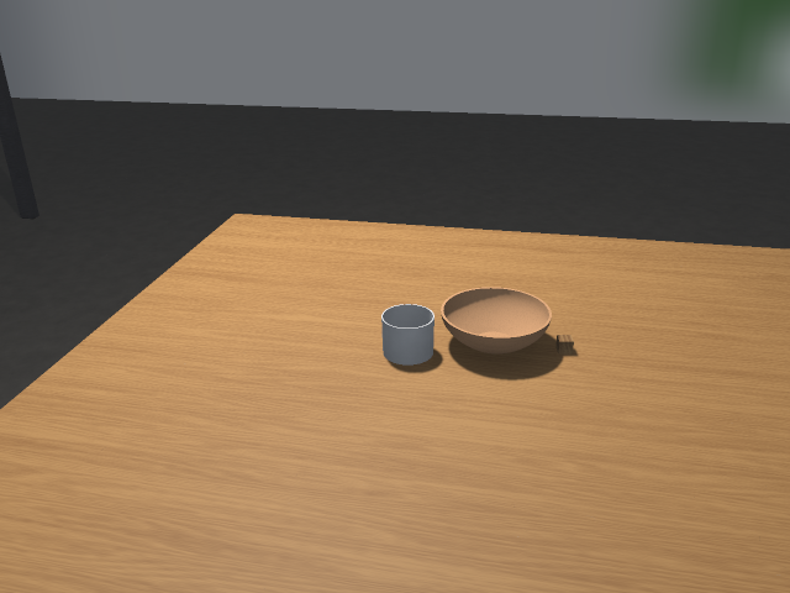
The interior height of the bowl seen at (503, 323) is 43 millimetres.
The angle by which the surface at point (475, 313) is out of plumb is 47 degrees.
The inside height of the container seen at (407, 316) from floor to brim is 41 millimetres.
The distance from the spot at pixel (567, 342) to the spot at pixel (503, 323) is 91 millimetres.
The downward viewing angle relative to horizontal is 26 degrees.
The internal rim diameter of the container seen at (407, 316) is 59 millimetres.
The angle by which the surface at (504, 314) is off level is 42 degrees.
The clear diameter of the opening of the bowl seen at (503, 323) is 125 millimetres.
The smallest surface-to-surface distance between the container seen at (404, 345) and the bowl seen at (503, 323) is 10 millimetres.
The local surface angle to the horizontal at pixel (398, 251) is 0 degrees.
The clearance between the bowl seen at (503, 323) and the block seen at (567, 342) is 18 millimetres.
